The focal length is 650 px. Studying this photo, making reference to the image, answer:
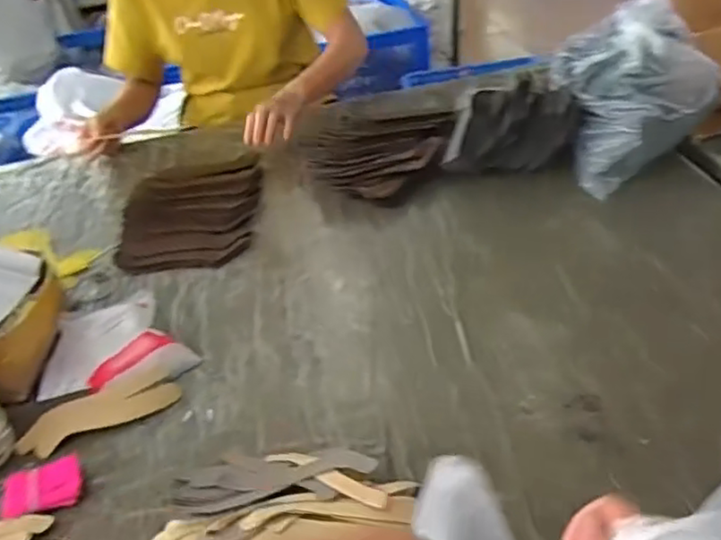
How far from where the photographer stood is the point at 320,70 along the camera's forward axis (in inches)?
46.56

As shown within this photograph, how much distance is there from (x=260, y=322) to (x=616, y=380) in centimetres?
41.7

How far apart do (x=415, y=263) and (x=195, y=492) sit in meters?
0.403

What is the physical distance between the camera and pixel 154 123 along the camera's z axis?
5.150 feet

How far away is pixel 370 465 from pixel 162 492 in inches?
8.17

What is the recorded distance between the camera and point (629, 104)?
0.898m

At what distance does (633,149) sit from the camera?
2.893ft

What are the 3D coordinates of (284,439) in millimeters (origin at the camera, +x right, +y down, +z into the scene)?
(-78, 173, 656)

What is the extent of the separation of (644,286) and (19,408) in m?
0.728

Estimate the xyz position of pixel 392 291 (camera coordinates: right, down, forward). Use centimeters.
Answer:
(4.1, 2.7, 81.1)

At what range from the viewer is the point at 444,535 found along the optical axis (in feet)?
1.255

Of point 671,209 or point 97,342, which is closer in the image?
point 97,342

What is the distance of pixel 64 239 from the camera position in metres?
0.994

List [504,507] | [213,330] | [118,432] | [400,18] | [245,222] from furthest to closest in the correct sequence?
[400,18] → [245,222] → [213,330] → [118,432] → [504,507]

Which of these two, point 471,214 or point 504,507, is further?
point 471,214

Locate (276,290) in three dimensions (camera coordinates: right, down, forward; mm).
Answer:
(-111, 27, 856)

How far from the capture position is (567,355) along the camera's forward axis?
686 mm

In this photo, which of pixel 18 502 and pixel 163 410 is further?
pixel 163 410

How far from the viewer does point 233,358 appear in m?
0.751

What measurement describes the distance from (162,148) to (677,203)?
0.861 m

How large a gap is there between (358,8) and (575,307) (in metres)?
1.970

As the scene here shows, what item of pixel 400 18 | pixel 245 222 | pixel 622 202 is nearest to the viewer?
pixel 622 202

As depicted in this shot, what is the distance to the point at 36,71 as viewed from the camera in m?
2.418
